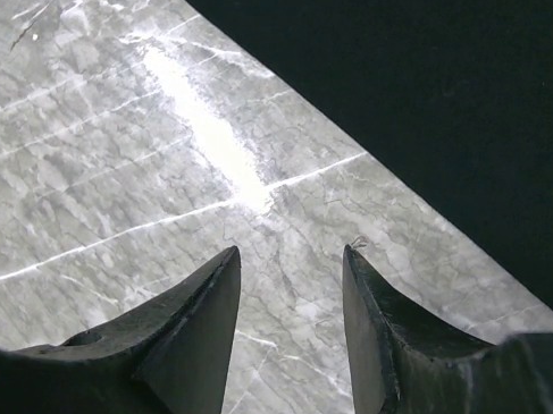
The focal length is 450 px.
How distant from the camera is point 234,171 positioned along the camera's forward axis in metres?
0.251

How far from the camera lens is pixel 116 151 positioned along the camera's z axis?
27.8cm

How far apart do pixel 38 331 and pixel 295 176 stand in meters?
0.210

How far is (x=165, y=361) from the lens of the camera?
7.5cm

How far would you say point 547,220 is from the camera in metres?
0.193

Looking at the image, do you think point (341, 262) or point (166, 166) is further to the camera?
point (166, 166)

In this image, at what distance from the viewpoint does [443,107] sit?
207mm

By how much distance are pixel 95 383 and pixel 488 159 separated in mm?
195

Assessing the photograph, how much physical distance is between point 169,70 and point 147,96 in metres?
0.021

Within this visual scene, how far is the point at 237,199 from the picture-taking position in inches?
9.89

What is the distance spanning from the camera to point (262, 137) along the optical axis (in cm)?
24.4

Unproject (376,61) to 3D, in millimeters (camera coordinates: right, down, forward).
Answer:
(49, -72, 217)

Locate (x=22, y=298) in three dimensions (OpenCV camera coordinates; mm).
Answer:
(-172, 62, 313)

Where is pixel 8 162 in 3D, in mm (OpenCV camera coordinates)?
(-180, -30, 310)

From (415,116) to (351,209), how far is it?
5.6 centimetres

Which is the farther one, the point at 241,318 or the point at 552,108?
the point at 241,318

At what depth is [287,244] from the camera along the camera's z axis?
24.2 cm

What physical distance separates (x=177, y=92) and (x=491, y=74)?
0.549 feet

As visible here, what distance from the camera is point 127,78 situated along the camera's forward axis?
0.892ft

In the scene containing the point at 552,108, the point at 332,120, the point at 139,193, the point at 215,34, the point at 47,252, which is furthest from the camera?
the point at 47,252

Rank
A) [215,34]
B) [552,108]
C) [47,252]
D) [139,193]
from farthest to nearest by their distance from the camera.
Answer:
1. [47,252]
2. [139,193]
3. [215,34]
4. [552,108]

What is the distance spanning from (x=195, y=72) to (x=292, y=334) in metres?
0.156
